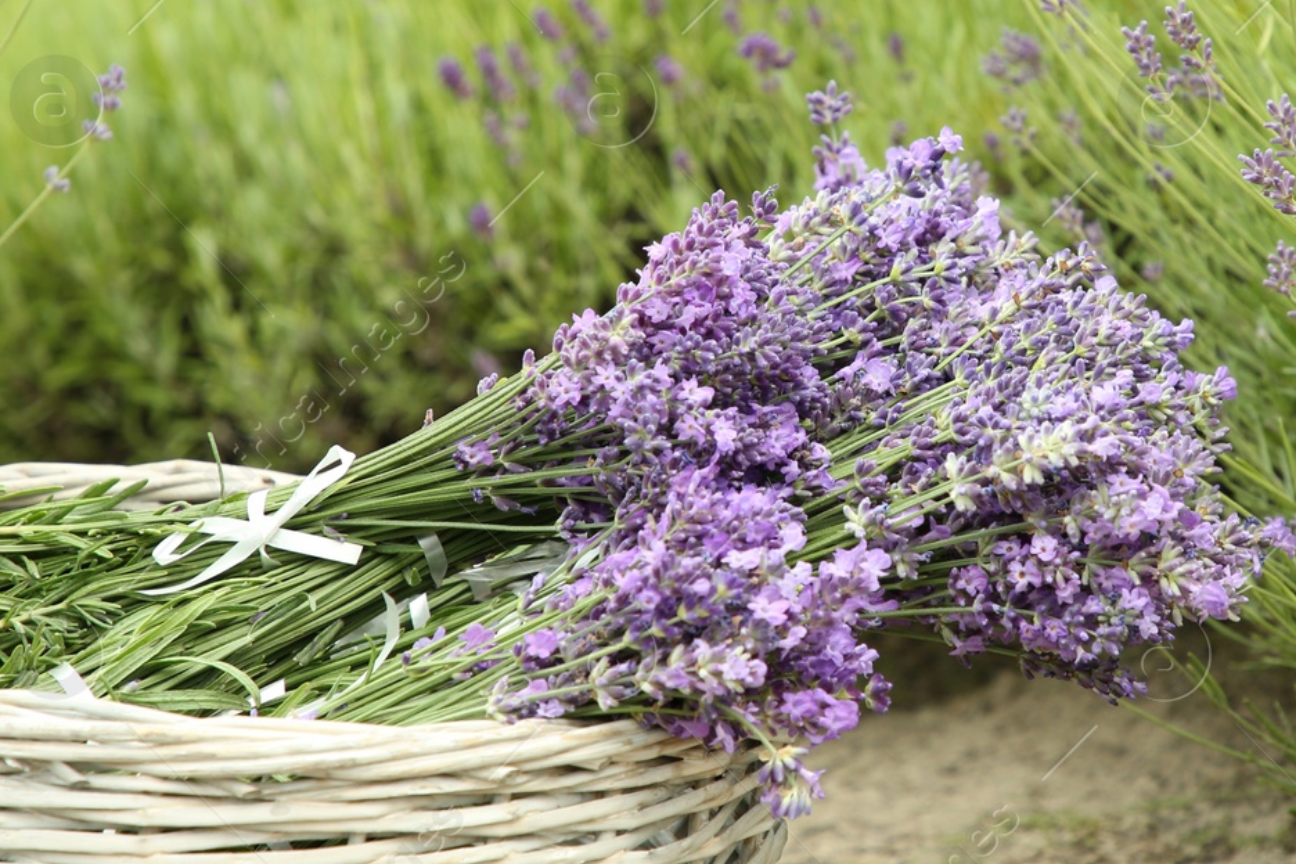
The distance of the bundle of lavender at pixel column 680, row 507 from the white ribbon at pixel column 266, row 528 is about 14.2 cm.
